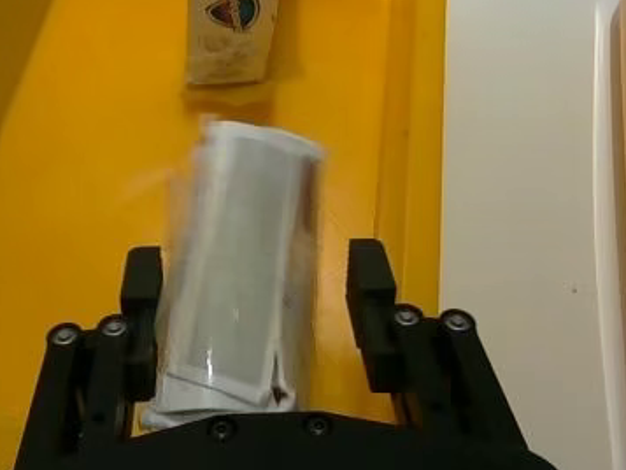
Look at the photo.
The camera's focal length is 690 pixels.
| the point at (158, 332) vs the point at (488, 321) farther | The point at (488, 321). |
| the point at (16, 58) vs the point at (581, 30) farther | The point at (581, 30). |
| the point at (618, 370) distance to camera | 10.1 inches. |
